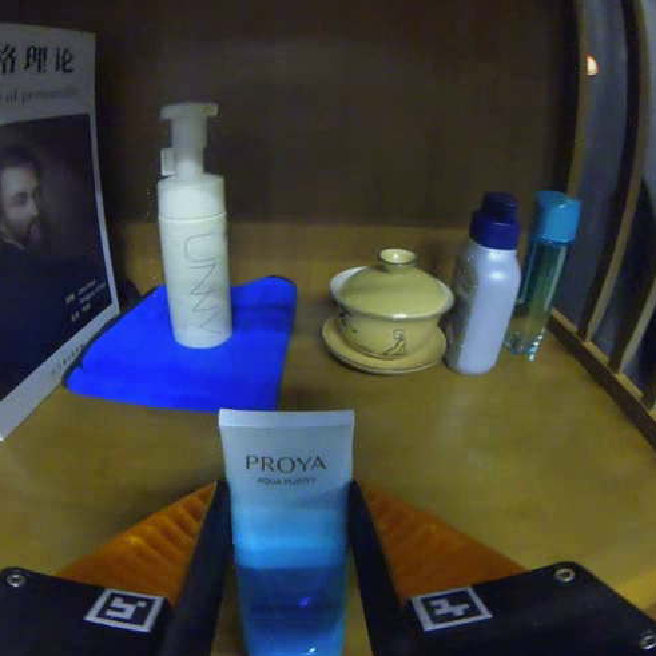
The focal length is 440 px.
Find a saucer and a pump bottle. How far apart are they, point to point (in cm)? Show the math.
Saucer: at (380, 366), depth ~ 27.6 cm
Pump bottle: at (194, 241), depth ~ 26.1 cm
Offset across the image ~ 14.8 cm
Depth offset = 27.6 - 26.1 = 1.5 cm
Distance = sqrt(offset across the image**2 + depth offset**2) = sqrt(14.8**2 + 1.5**2) = 14.9 cm
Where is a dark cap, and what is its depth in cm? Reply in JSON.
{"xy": [495, 227], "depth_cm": 24.1}
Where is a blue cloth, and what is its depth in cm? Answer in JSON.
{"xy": [195, 361], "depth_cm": 27.2}
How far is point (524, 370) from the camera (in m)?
0.291
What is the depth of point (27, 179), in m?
0.216
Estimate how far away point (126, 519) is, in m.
0.175
